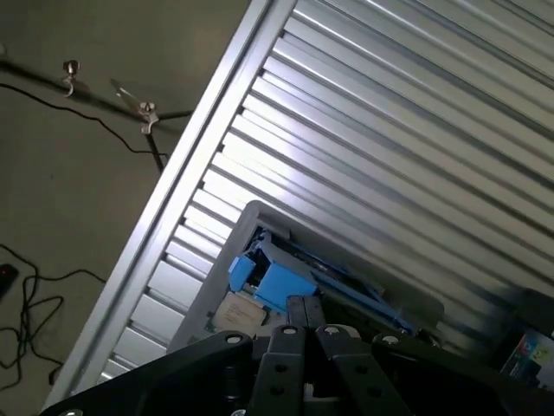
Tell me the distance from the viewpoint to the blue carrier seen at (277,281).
Roughly 16.9 centimeters.
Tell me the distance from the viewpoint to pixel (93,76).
Roughly 120.4 centimeters.
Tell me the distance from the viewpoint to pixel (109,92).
Roughly 120.1 centimeters.
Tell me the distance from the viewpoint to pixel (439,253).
Roughly 32.7 centimeters.
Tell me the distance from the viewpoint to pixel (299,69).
Roughly 31.8 centimeters.
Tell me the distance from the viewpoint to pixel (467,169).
Roughly 31.9 centimeters.
